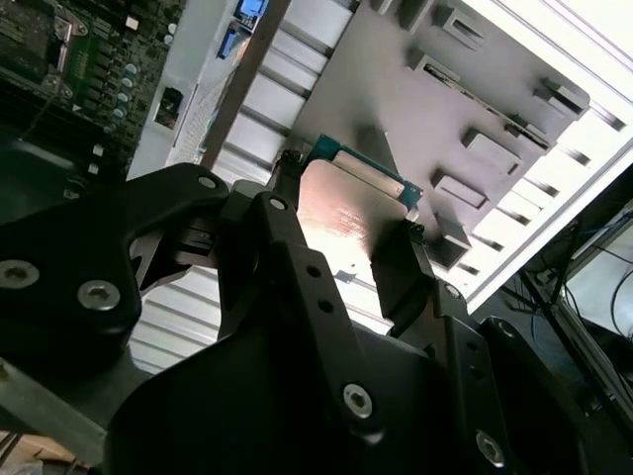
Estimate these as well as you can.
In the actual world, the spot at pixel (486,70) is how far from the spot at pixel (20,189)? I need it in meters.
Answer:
0.40 m.
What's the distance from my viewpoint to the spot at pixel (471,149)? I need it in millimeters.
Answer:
358 mm.
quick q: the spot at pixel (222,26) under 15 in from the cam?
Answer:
Yes.
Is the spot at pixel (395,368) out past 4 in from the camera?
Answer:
No.
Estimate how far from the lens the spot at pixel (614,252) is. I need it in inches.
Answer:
50 in.
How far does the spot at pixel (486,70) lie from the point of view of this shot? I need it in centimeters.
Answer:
33 cm.
